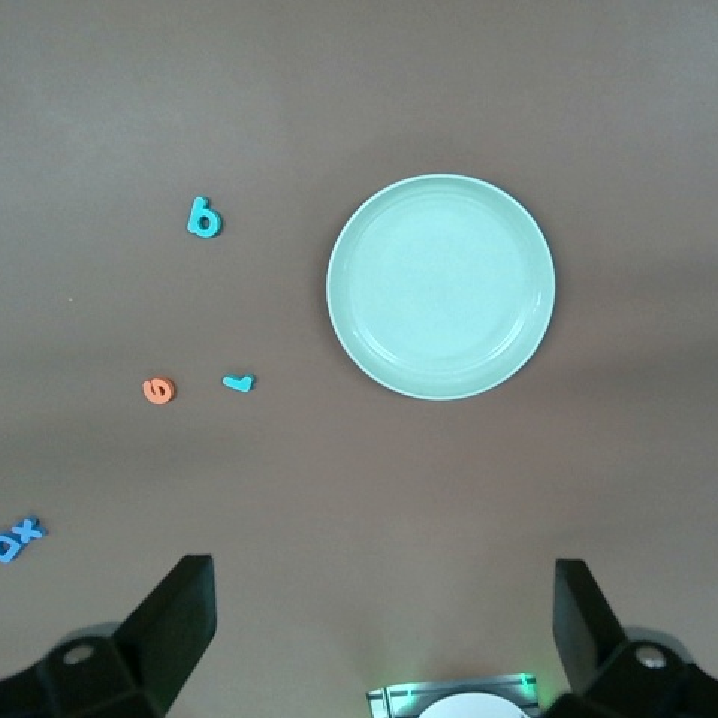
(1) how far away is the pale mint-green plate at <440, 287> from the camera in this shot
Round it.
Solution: I'd estimate 52 centimetres.
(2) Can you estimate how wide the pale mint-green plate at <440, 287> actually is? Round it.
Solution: 20 centimetres, roughly.
